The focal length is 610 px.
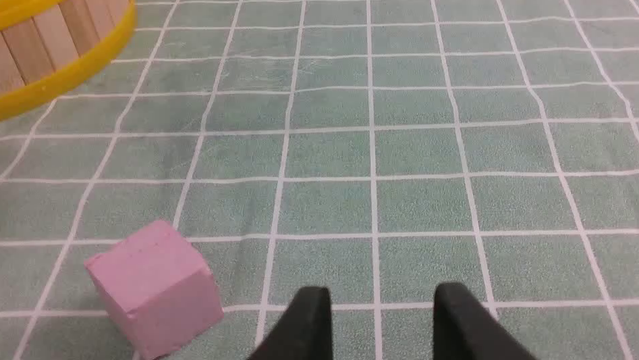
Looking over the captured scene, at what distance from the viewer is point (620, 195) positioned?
0.29m

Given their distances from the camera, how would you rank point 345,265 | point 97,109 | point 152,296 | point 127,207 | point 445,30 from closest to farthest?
1. point 152,296
2. point 345,265
3. point 127,207
4. point 97,109
5. point 445,30

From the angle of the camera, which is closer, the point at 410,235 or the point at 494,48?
the point at 410,235

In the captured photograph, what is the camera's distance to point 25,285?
0.28 m

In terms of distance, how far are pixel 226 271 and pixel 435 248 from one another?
9.5cm

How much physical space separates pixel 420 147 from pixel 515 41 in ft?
0.41

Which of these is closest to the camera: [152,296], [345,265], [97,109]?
[152,296]

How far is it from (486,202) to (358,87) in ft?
0.39

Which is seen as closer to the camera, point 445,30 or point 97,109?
point 97,109

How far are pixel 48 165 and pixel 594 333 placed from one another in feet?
0.93

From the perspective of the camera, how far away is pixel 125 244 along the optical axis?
246 millimetres

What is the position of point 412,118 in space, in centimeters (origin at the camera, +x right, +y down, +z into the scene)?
(5.3, -3.5, 34.7)

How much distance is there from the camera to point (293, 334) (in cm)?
9.4

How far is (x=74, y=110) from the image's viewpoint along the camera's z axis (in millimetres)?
377

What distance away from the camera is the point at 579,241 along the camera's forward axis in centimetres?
27.2

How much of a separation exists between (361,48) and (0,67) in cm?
21.4

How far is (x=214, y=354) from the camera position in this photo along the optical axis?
0.25 meters

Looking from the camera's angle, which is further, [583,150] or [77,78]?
[77,78]

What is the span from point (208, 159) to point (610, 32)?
274 millimetres

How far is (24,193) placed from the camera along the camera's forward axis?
324 mm

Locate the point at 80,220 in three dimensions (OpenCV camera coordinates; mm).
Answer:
(-116, 20, 307)

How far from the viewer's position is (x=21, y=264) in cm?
28.9

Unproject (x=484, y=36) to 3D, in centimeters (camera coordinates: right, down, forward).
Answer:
(11.1, -9.7, 40.6)
